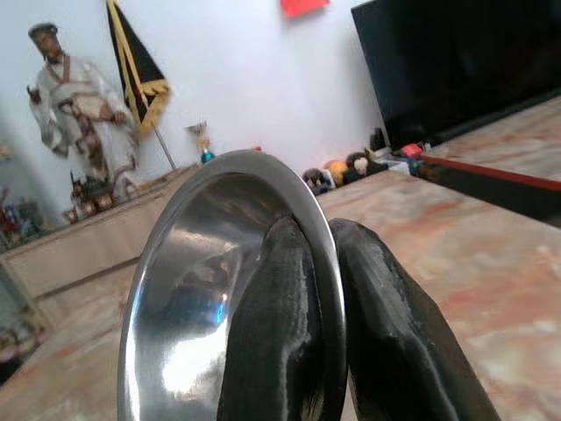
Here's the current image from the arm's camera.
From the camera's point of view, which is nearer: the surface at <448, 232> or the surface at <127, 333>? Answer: the surface at <127, 333>
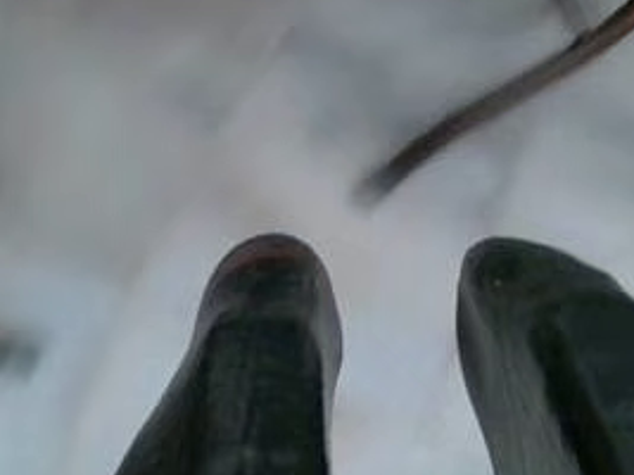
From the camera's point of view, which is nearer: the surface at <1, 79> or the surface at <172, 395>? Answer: the surface at <172, 395>
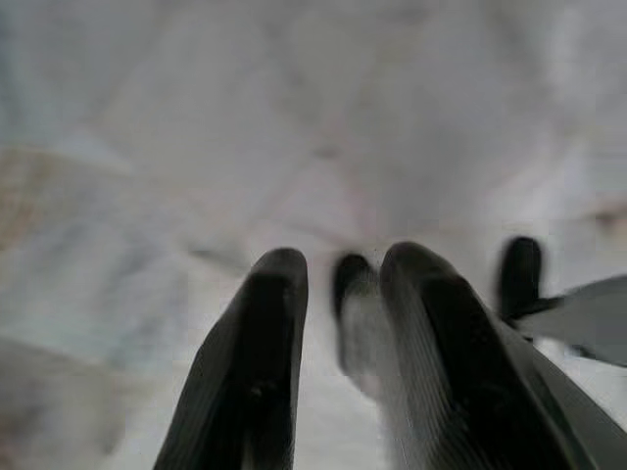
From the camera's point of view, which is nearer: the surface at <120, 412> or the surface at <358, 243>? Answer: the surface at <358, 243>
